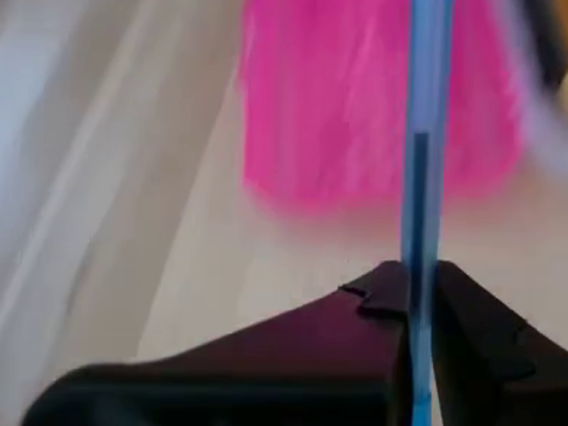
Operator: Which is farther out, the blue pen seen at (421, 154) or the pink lid seen at (350, 81)?
Robot: The pink lid.
Operator: Estimate the distance from the camera to pixel (16, 322). Say it as you would aloud.
Robot: Twenty-seven centimetres.
Operator: Depth-wise, which is further back, pixel (369, 16) or pixel (439, 285)?
Robot: Pixel (369, 16).
Operator: Please compute the straight-line distance between the pink lid seen at (350, 81) and the blue pen seen at (421, 154). Say it as you would aloud.
Robot: Nineteen centimetres.
Operator: What depth would a depth sensor at the camera report for pixel (225, 90)? Say it as you would aloud.
Robot: Thirty centimetres.
Operator: the depth at pixel (9, 268)? Say it as you would aloud.
Robot: Twenty-nine centimetres.
Operator: What's the z-distance of pixel (124, 221) from the camera? Say it as you would aloud.
Robot: Twenty-eight centimetres.
